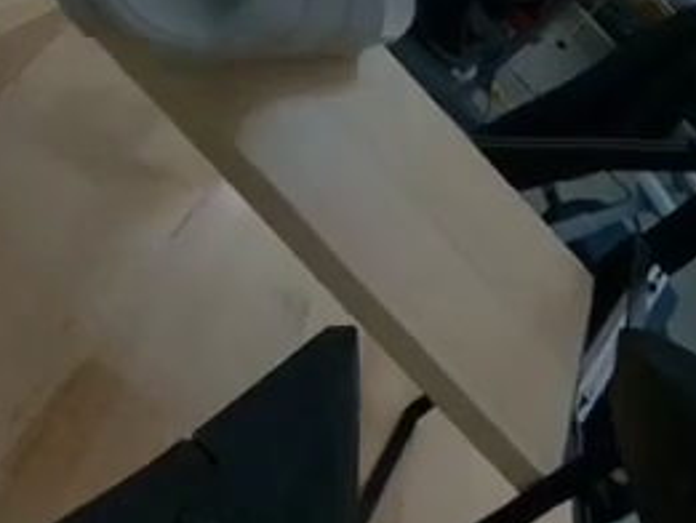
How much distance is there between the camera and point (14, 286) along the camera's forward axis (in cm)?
38.4

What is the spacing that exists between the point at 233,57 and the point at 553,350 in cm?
17.7

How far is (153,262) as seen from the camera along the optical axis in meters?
0.457

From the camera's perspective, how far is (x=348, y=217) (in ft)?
1.008

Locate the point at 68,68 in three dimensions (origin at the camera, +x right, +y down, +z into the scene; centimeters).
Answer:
(-16.0, -11.2, 50.5)

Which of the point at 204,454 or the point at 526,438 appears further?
the point at 526,438

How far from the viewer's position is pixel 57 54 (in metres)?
0.506

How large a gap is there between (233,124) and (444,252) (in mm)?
103

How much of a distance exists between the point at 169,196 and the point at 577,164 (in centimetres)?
36.1

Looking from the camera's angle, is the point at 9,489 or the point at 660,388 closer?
the point at 660,388

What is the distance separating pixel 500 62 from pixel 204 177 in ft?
9.455

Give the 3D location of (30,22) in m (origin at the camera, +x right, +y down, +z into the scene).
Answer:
(-0.182, -0.138, 0.506)

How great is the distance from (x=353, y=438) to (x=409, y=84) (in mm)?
370

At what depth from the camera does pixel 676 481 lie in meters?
0.085

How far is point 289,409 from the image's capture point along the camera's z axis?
83 mm

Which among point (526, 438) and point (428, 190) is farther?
point (428, 190)

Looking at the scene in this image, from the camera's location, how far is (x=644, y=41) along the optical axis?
1.990 m

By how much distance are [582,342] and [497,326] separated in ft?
0.257

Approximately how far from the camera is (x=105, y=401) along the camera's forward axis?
1.251 ft

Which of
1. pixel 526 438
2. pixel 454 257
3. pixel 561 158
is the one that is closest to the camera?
pixel 526 438

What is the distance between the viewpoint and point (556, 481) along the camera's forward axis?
0.287m

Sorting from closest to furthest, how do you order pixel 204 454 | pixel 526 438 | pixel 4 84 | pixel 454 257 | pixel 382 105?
pixel 204 454 → pixel 526 438 → pixel 454 257 → pixel 382 105 → pixel 4 84

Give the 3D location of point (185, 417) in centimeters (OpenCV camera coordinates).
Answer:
(-7.4, 7.2, 40.8)
